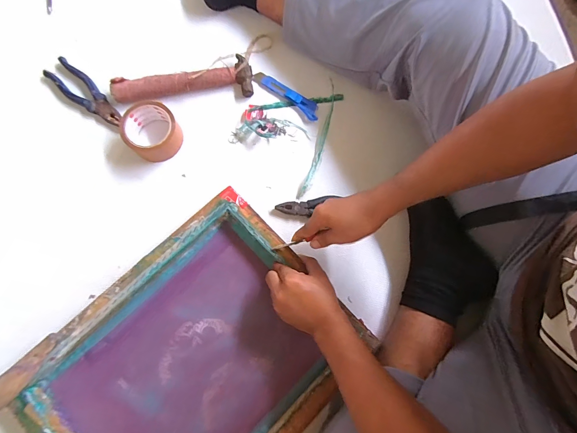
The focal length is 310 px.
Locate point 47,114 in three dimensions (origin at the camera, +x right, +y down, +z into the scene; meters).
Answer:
(-0.454, -0.192, 0.583)

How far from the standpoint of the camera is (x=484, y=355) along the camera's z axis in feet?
1.37

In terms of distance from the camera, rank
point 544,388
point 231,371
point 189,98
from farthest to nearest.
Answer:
point 189,98 → point 231,371 → point 544,388

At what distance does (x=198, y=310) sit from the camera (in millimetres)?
517

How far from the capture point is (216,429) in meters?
0.47

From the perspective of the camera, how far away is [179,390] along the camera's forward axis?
486 mm

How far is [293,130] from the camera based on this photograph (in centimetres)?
58.8

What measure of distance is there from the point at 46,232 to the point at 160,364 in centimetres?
32.6

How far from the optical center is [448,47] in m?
0.44

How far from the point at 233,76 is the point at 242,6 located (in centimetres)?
15.0

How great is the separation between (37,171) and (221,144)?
345 mm

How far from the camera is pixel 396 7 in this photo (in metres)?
0.47

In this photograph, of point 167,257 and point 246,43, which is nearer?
point 167,257

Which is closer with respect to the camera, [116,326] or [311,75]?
[116,326]

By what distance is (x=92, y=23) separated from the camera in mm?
629

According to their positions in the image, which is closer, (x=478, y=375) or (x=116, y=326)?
(x=478, y=375)

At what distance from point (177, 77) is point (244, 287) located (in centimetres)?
40.6

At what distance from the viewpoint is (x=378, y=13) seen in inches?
19.07

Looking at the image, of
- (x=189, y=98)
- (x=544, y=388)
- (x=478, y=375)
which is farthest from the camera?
(x=189, y=98)

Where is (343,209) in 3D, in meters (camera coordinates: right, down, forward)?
(0.076, -0.010, 0.428)

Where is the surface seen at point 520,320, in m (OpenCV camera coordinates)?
(0.308, 0.138, 0.410)

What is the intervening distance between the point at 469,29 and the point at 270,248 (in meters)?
0.43

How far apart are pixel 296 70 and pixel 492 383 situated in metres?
0.60
